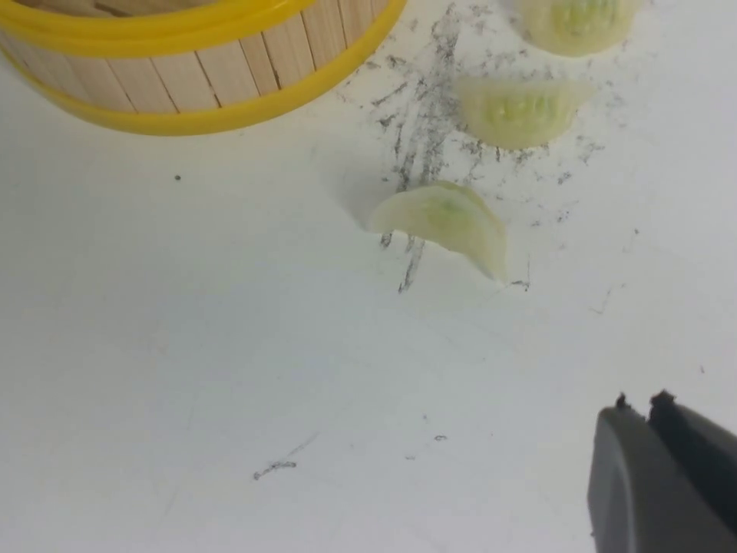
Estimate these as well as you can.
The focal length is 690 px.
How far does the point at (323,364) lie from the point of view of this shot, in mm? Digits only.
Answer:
284
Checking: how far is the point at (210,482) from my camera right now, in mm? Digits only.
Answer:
270
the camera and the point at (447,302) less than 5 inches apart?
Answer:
No
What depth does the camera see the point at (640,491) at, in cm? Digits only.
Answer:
9
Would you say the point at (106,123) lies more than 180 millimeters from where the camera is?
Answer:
Yes
